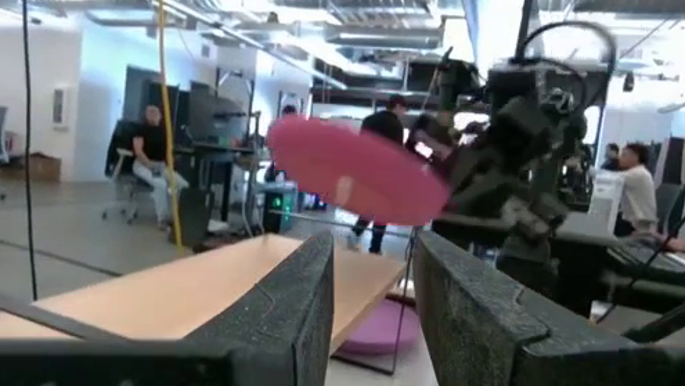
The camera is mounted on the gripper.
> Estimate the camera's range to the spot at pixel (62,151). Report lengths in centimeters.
543.1 cm
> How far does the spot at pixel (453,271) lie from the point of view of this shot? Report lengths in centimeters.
8.1 cm
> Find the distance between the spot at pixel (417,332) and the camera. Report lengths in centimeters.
67.7 cm
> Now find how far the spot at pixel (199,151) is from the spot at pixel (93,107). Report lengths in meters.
2.391 m
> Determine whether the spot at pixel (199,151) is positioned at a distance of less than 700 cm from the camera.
Yes
